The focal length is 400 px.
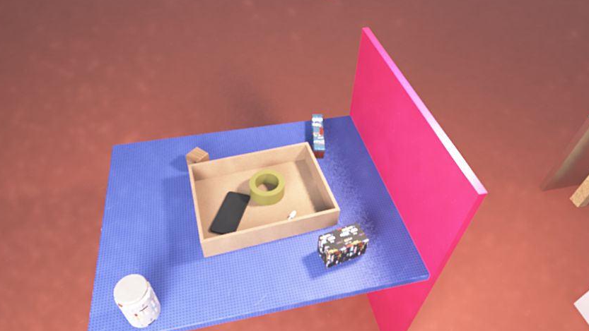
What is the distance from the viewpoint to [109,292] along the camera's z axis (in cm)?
104.2

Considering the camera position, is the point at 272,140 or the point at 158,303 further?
the point at 272,140

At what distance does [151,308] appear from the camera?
95.0 cm

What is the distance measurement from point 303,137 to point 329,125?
0.400 feet

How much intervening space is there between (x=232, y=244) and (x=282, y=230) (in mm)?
146

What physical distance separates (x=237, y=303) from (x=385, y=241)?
0.459 m

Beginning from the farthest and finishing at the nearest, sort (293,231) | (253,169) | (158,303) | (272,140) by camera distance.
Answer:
(272,140) > (253,169) > (293,231) > (158,303)

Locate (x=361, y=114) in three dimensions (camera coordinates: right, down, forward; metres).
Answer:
(0.245, -0.186, 1.442)

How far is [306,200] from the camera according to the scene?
126.2 centimetres

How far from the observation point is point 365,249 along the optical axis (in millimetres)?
1116

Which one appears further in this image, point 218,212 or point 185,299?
point 218,212

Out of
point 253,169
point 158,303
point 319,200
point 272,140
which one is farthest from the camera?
point 272,140

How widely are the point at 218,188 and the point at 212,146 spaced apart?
20.5cm

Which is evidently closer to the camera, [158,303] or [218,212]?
[158,303]

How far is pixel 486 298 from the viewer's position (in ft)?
5.583

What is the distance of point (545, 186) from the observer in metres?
2.101

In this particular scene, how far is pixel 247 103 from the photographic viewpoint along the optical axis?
260.7 centimetres

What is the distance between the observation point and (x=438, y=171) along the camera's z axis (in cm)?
97.4

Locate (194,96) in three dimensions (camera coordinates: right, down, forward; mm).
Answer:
(-665, -463, 2647)

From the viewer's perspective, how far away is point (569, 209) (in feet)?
6.727

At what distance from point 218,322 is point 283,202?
1.335ft

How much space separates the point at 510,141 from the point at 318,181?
5.543 ft

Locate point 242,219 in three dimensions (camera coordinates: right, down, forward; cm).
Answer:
(-15.9, 16.5, 120.6)
